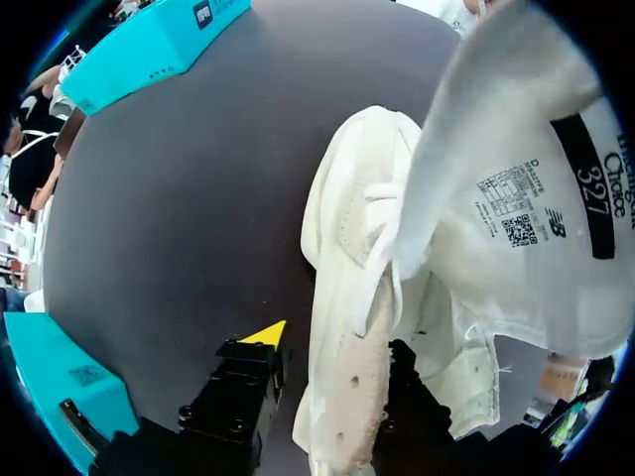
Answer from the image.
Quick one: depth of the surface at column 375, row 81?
Approx. 7.5 in
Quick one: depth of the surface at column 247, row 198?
Approx. 6.2 in
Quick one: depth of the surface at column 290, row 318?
Approx. 5.8 in
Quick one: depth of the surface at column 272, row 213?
Approx. 6.2 in
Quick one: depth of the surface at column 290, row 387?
Approx. 5.4 in
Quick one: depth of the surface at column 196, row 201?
Approx. 6.1 in
